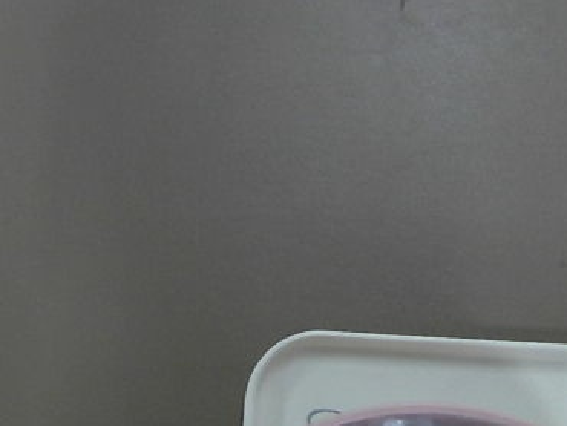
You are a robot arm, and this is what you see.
d(the spot at pixel (360, 336), the spot at pixel (354, 170)) (metres): 0.08
real distance the spot at pixel (222, 400) to the spot at pixel (558, 230) (metres): 0.18
depth reading for the spot at pixel (45, 359) (metres): 0.35
the spot at pixel (222, 400) camera range (metres): 0.34
range the spot at pixel (543, 385) to the spot at pixel (45, 359) (metres): 0.24
the spot at pixel (360, 336) camera range (metres): 0.34
measured depth of the spot at pixel (558, 230) (metres): 0.35
sensor-to-spot at pixel (354, 170) distance (metres): 0.36
